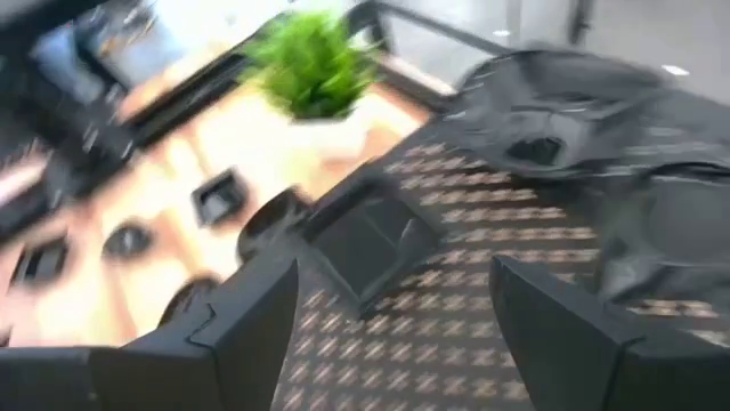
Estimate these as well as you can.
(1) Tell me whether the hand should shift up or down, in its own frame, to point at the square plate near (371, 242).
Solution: Down.
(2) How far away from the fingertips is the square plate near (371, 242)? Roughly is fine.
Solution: 8 centimetres.
